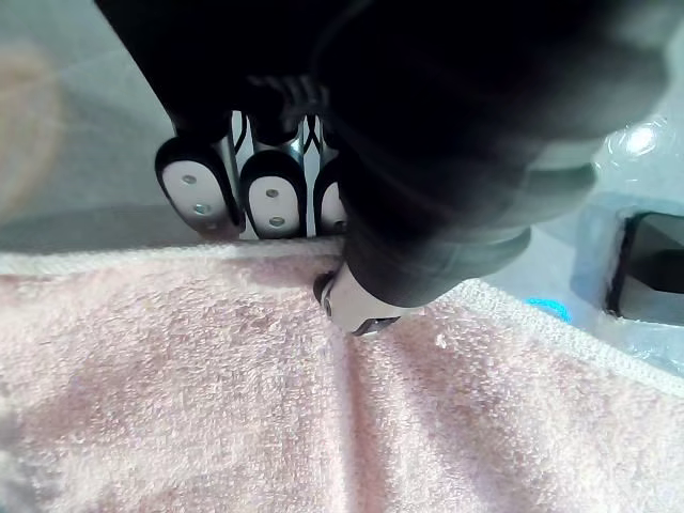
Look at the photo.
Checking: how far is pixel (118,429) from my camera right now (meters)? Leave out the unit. 0.120
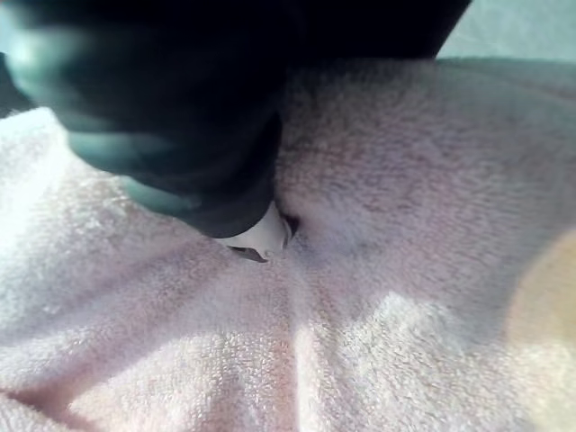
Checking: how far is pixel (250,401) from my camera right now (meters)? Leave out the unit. 0.098
